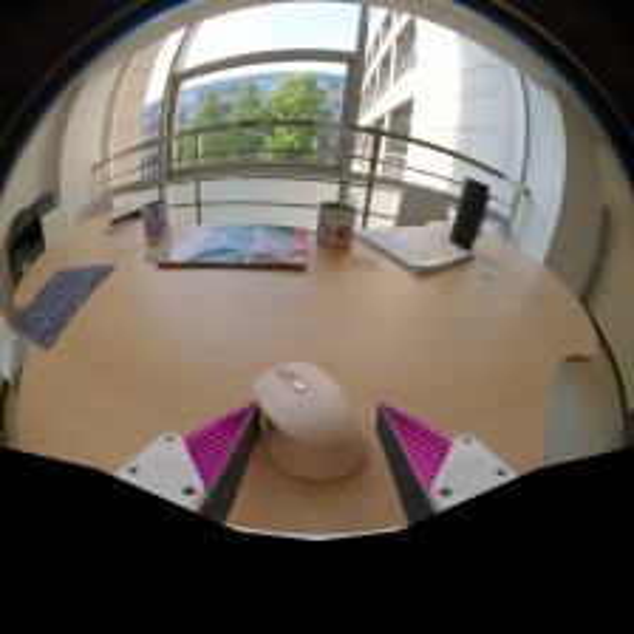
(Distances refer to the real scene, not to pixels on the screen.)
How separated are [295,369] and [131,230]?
2.266 ft

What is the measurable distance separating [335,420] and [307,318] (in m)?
0.156

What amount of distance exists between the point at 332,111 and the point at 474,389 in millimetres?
1866

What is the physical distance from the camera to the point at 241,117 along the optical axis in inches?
51.71

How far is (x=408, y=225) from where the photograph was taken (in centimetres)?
125.9

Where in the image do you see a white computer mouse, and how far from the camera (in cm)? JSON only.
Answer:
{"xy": [309, 414], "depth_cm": 16.6}

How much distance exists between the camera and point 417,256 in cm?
47.4

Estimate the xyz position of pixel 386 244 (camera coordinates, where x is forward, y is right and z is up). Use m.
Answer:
(0.502, 0.147, 0.153)

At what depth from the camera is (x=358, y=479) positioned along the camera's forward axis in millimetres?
158

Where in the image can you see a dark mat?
(63, 301)

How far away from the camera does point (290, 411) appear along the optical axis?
0.166m

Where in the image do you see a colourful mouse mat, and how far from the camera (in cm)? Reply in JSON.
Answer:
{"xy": [236, 247], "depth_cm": 43.7}

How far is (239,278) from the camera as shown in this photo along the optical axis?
0.362 meters

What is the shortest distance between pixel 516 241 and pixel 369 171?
1.397 meters

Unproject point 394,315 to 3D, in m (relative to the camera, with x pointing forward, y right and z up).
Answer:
(0.324, 0.104, 0.001)

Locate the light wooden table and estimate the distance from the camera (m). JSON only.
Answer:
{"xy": [171, 341], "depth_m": 0.249}

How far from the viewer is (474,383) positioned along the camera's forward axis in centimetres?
23.8

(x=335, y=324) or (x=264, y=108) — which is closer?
(x=335, y=324)

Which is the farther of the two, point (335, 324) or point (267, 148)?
point (267, 148)

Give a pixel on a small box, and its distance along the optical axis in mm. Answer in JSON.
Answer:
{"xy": [335, 225], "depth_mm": 429}

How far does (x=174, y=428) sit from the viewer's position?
17.1 centimetres

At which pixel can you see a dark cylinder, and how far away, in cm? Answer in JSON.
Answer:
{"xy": [468, 210], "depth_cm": 55.3}

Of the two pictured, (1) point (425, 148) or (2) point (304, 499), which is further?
(1) point (425, 148)
